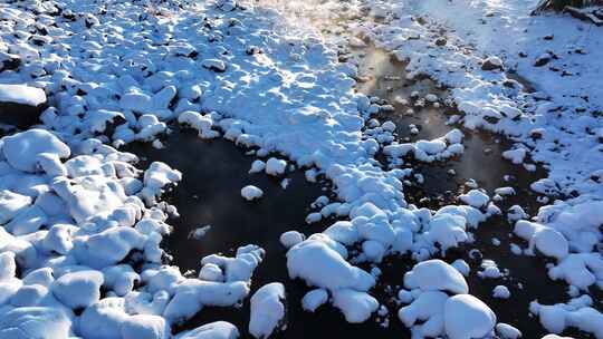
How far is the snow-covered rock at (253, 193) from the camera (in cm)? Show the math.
Endpoints: (240, 192), (263, 192)
True size ≈ 31.7 cm
Size in the image = 263 - 240 = 23 px
Focal length ≈ 460 px
Depth = focal length · true size / size in the image = 460 · 31.7 / 23 = 634.0 cm
